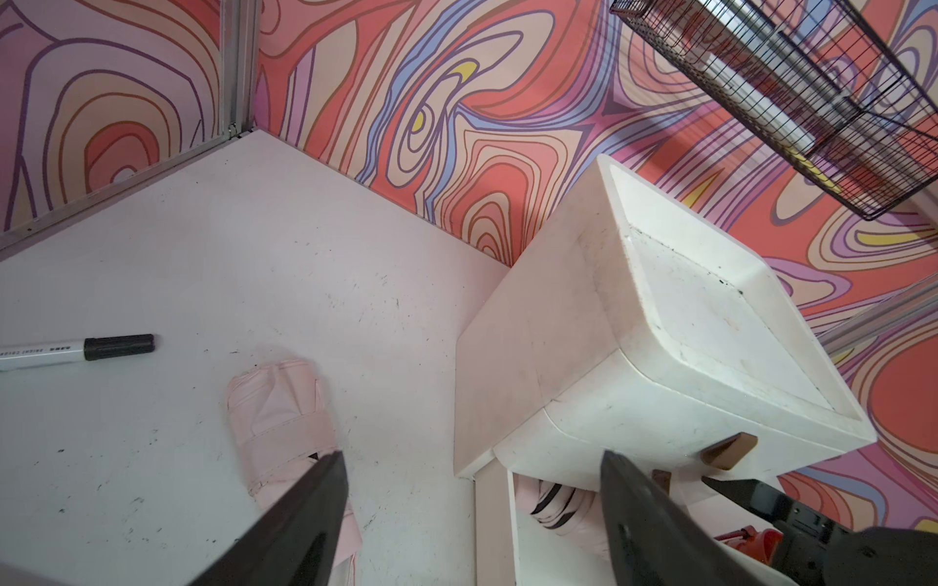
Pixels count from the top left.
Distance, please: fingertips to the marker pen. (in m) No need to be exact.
The fingertips are 0.33 m from the marker pen.

